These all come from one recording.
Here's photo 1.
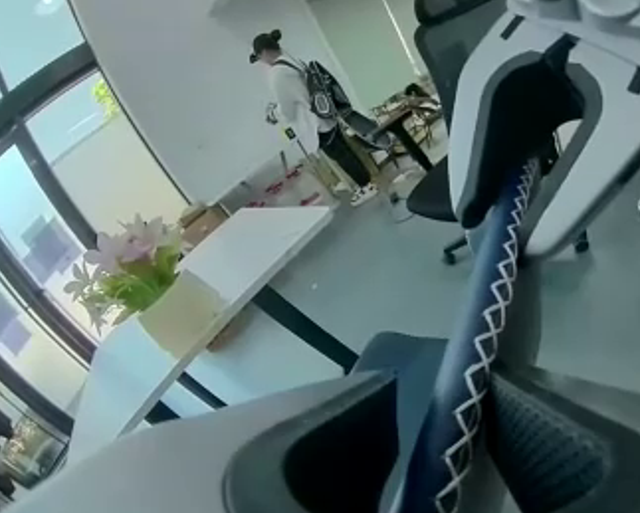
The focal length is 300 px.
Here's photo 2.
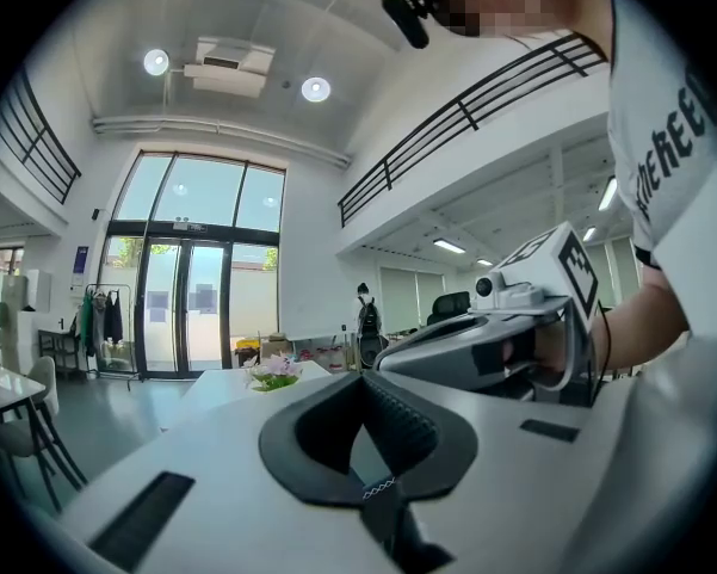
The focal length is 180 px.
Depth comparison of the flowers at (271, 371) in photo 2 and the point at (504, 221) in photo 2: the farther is the point at (504, 221) in photo 2.
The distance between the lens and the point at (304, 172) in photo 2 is 3.57m.
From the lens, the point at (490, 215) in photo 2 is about 2.77m away.
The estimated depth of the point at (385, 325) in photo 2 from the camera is 4.38m.
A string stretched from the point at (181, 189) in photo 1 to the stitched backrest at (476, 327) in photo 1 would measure 3.26m.
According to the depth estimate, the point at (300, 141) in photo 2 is 3.03m from the camera.
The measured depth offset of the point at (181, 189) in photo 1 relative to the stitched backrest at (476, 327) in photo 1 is 2.87m.
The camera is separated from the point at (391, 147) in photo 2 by 2.65m.
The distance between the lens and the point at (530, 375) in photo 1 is 0.07m.
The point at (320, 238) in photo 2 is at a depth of 3.69m.
